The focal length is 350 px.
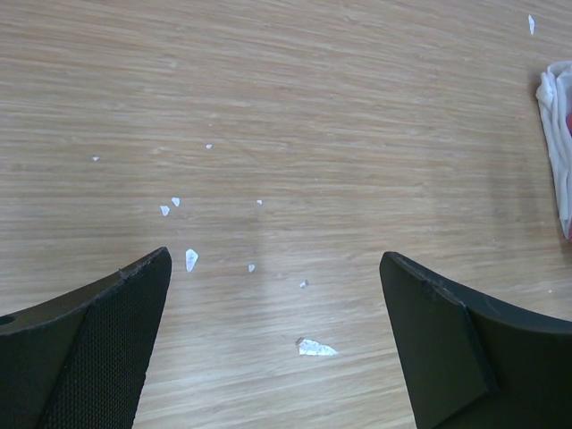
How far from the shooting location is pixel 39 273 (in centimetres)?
22.4

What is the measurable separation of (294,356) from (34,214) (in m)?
0.212

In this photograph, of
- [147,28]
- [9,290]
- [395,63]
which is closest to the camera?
[9,290]

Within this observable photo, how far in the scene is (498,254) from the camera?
379mm

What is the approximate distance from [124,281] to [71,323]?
1.16 inches

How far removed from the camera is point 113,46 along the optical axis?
0.864ft

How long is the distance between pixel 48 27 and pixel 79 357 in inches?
10.52

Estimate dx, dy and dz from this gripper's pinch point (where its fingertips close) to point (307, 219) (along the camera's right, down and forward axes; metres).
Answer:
(0.021, -0.016, 0.152)

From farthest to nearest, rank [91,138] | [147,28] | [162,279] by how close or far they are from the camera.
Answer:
[147,28] > [91,138] > [162,279]

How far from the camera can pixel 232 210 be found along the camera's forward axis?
0.911ft

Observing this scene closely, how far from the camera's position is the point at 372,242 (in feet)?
1.053

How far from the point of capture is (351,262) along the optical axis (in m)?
0.310

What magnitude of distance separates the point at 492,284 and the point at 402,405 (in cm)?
16.1

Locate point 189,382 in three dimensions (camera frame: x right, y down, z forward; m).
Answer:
(-0.069, 0.118, 0.247)

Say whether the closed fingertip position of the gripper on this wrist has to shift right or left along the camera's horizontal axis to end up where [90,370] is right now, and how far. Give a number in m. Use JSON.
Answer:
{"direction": "left", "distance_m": 0.045}

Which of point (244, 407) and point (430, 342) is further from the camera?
point (244, 407)

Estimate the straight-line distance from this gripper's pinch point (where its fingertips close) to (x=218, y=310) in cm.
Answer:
13.3

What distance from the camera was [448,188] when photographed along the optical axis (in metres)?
0.366

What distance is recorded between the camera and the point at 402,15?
0.380 m

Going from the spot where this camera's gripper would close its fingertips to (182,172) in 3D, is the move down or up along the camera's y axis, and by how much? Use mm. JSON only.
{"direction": "up", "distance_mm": 52}

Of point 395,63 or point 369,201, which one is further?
point 395,63

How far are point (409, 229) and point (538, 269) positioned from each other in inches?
7.34

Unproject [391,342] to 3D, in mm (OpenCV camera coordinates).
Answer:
(94, 113, 312)

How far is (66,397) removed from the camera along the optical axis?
0.076 metres

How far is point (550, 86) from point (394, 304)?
1.492ft

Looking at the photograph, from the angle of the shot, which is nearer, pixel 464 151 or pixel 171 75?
pixel 171 75

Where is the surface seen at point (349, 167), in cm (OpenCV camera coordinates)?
(5.7, -4.5, 32.4)
